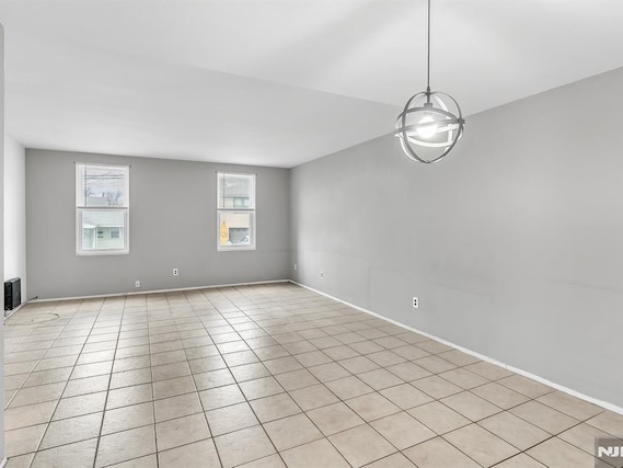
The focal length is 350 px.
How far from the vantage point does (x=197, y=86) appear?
2.95 metres

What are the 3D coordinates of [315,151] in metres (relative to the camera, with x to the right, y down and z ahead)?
(0.07, -1.34, 5.75)

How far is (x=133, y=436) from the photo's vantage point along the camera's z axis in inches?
85.4

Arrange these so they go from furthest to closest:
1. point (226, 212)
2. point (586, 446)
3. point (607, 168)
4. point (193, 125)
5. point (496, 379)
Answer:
point (226, 212), point (193, 125), point (496, 379), point (607, 168), point (586, 446)

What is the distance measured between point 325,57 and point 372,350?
2750 millimetres

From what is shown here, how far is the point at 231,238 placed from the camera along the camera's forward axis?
7.06 meters

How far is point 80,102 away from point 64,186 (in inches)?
116

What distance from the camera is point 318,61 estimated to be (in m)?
2.46

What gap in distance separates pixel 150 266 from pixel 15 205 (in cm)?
210

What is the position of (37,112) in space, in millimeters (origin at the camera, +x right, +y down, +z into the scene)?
(-2884, -1280, 3722)

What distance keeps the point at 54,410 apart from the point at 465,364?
131 inches

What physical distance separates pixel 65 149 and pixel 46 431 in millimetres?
4799

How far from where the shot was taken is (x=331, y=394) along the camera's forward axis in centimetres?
270

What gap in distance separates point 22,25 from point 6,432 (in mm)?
2453

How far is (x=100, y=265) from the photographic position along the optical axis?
5973mm

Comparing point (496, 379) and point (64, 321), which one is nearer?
point (496, 379)

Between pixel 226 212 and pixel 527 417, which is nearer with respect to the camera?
pixel 527 417

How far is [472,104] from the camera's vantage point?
3250mm

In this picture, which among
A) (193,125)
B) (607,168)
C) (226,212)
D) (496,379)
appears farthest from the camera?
(226,212)

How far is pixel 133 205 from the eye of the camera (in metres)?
6.18

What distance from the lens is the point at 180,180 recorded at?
6492 millimetres

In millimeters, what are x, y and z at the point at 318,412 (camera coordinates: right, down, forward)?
(46, 1240, 2437)

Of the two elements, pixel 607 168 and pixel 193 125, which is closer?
pixel 607 168
